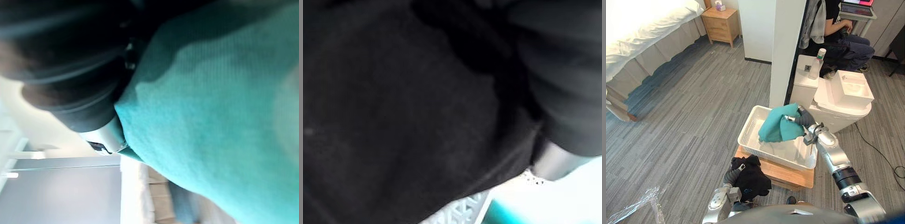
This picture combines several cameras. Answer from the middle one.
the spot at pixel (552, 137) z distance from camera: 0.071m
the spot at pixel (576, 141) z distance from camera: 0.069m
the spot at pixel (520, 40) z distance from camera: 0.065m
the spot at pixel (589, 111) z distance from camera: 0.061m
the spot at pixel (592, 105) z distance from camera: 0.059m
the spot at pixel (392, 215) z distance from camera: 0.079m
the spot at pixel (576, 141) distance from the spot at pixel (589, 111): 0.012m
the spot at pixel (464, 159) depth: 0.072m
